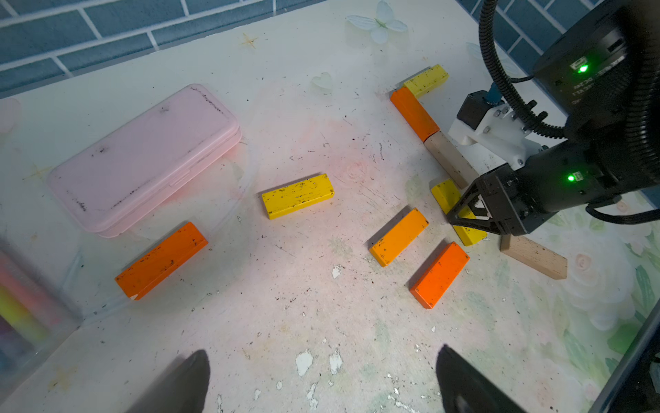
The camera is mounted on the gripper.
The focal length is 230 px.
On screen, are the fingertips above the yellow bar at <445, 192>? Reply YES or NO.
NO
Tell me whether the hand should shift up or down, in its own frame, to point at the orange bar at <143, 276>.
down
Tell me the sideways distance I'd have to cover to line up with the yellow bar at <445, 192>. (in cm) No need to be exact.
17 cm right
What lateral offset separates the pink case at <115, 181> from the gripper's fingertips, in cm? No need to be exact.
22 cm left
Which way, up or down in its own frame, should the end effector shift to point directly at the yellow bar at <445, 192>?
down
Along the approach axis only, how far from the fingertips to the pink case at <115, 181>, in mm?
about 177 mm
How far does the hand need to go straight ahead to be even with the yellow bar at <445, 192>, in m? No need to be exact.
about 0.25 m
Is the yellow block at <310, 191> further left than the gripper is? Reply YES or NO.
YES
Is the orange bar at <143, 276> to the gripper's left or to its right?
left
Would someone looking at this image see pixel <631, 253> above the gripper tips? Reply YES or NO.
YES
